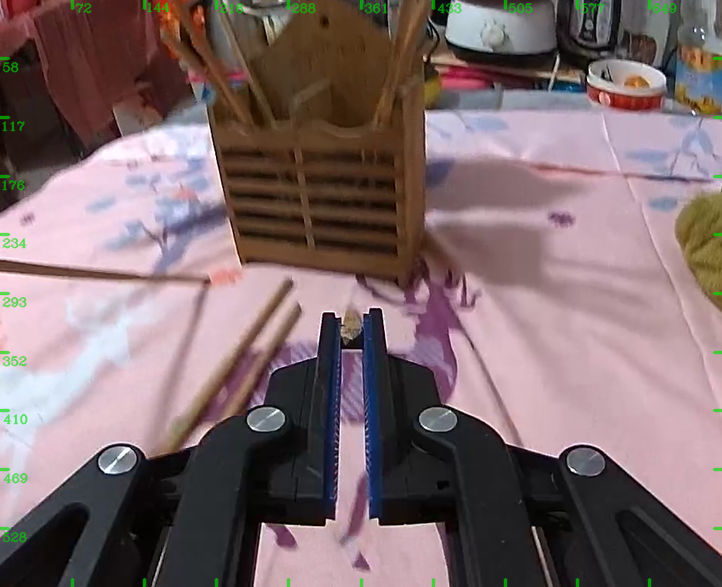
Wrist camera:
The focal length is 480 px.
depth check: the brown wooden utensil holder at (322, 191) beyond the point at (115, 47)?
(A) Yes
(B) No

B

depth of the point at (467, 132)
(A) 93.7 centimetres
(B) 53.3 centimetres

B

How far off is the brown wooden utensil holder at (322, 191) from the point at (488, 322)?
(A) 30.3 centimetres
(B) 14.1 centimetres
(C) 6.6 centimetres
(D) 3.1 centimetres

B

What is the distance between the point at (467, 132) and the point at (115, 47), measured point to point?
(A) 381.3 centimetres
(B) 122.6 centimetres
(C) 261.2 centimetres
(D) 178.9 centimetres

D

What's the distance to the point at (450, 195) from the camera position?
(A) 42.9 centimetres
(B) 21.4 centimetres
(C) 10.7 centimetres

A

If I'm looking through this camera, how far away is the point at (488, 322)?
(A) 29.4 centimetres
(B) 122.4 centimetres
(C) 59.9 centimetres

A

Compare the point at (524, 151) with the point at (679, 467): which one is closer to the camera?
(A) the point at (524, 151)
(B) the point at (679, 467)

B

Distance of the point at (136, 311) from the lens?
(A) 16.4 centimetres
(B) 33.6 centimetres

B

